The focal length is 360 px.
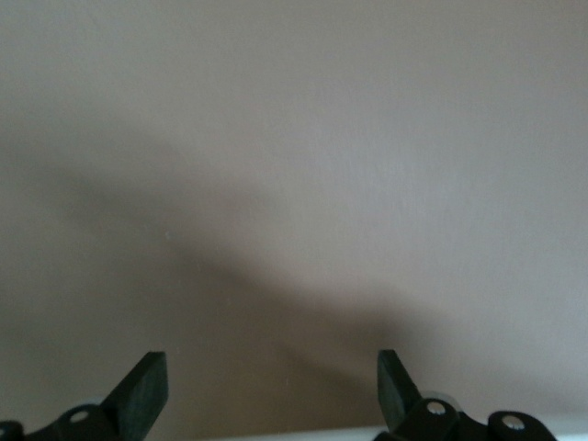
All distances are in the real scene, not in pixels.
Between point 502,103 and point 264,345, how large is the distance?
24.5 cm

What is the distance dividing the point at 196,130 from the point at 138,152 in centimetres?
4.1

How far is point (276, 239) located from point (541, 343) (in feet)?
0.760

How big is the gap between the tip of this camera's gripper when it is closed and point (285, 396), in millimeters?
131

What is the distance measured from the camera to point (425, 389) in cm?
28.4

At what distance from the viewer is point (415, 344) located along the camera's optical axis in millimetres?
276

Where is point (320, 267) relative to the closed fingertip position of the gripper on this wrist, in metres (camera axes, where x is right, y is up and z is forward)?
(0.027, 0.031, 0.095)

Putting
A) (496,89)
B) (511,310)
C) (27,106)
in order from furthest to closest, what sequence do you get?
1. (511,310)
2. (496,89)
3. (27,106)

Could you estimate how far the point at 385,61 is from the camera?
0.238 meters

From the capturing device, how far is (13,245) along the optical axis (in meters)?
0.238

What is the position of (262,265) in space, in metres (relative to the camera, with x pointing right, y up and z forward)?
(-0.025, -0.029, 0.255)

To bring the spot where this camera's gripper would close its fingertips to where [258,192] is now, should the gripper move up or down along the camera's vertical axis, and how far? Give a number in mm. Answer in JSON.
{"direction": "up", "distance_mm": 84}

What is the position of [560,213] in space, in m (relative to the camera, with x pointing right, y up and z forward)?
(0.200, 0.008, 0.268)

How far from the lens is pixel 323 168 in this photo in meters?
0.247

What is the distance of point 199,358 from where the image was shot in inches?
10.36

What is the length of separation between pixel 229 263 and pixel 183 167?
0.239 feet

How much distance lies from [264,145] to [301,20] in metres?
0.084

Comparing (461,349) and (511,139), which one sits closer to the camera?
(511,139)

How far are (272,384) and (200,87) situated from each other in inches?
8.67

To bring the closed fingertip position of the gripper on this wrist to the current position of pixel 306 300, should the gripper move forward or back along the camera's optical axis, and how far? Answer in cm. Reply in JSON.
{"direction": "forward", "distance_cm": 9.8}

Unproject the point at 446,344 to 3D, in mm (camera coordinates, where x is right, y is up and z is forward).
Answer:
(118, -95, 279)

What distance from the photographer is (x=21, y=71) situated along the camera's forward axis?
221 millimetres

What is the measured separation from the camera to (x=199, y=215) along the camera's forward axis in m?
0.245

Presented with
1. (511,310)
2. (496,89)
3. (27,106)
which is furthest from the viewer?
(511,310)

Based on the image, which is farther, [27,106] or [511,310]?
[511,310]

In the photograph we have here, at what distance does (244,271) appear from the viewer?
255 millimetres

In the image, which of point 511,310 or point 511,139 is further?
point 511,310
